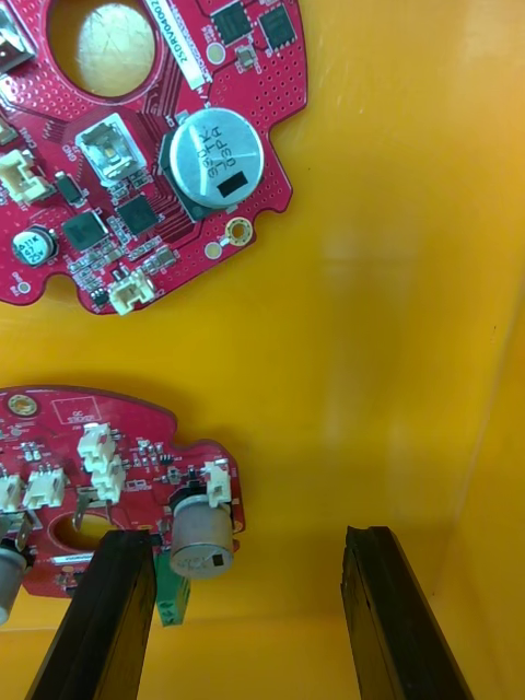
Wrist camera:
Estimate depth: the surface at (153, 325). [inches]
4.2
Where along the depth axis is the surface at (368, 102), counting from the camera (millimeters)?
91
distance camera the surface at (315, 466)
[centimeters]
12.9
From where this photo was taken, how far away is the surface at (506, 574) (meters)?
0.122
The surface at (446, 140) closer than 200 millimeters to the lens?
yes
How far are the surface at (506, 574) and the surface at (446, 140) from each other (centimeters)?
11.9
